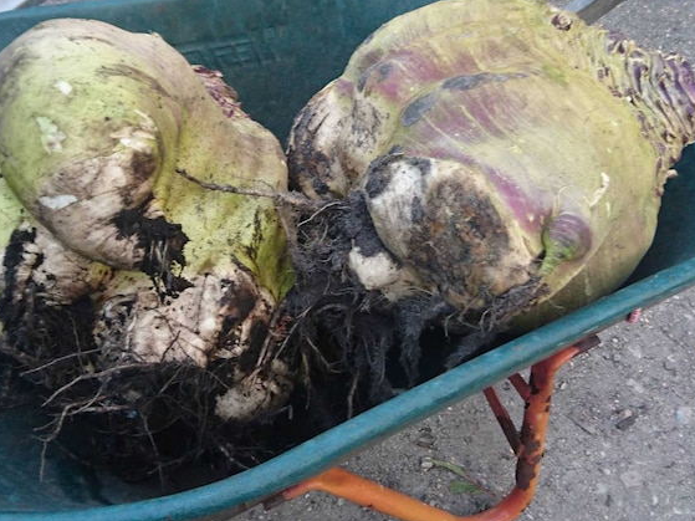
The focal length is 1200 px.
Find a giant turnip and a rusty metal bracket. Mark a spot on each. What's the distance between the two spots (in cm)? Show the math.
Giant turnip: at (115, 229), depth: about 93.6 cm
Rusty metal bracket: at (517, 442), depth: about 115.0 cm
Gap across the image: about 40.8 cm
Depth gap = 115.0 - 93.6 = 21.4 cm
Distance = sqrt(gap across the image^2 + depth gap^2) = sqrt(40.8^2 + 21.4^2) = 46.1 cm
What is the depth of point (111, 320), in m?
0.969
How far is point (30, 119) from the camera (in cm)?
93.5
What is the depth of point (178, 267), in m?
0.966
